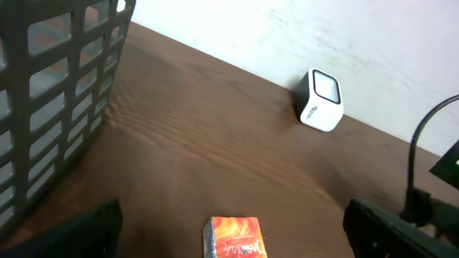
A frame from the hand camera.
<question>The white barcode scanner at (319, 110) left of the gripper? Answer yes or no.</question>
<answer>no</answer>
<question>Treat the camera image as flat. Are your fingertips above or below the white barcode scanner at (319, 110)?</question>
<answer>below</answer>
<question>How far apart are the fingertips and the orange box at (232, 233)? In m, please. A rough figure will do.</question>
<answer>0.14 m</answer>
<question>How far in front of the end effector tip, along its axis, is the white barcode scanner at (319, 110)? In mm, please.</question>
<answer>377 mm</answer>
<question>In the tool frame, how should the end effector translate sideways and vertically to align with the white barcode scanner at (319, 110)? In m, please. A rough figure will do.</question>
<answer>0.18 m to the right, 0.10 m down</answer>
